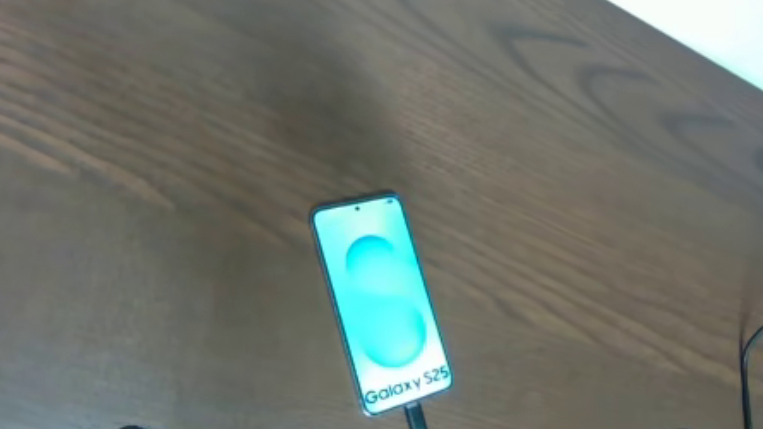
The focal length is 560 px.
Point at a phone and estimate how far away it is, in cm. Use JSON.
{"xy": [402, 369], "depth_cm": 38.4}
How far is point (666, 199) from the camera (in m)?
0.532
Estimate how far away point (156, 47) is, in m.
0.373
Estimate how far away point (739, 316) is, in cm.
53.9
